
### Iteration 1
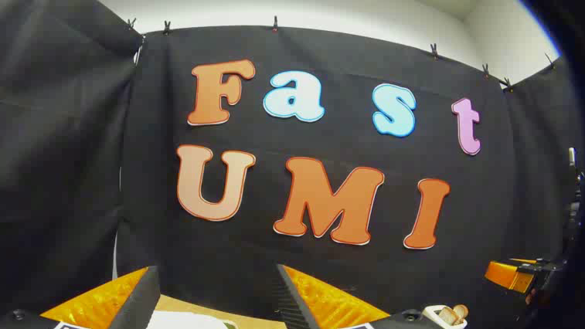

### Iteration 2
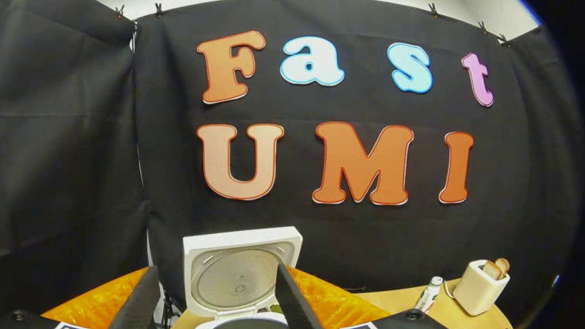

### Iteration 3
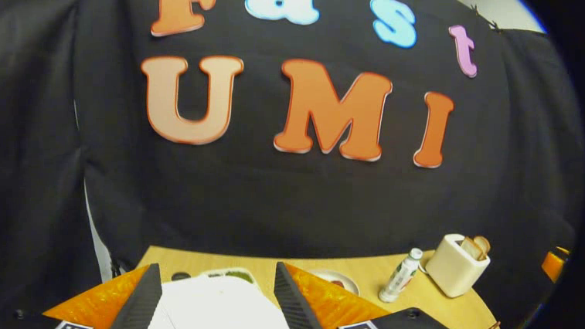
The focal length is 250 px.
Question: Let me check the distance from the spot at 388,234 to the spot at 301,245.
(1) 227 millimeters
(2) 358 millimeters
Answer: 2

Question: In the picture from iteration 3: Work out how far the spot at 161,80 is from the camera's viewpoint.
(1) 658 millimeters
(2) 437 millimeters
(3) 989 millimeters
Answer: 1

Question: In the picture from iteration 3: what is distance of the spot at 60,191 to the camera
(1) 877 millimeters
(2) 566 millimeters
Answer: 2

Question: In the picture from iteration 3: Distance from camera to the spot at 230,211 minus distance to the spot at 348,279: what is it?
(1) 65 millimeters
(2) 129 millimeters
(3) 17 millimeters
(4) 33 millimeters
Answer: 2

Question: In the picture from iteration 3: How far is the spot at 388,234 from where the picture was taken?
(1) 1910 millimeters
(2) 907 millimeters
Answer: 2

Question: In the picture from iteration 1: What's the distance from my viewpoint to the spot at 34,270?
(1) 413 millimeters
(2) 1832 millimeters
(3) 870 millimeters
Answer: 1

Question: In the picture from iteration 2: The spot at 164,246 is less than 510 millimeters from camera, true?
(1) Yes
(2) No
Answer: 2

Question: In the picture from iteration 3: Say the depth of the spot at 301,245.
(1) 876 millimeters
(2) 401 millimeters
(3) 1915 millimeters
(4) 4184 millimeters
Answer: 1

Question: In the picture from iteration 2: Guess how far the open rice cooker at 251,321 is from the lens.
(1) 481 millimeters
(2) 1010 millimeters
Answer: 1

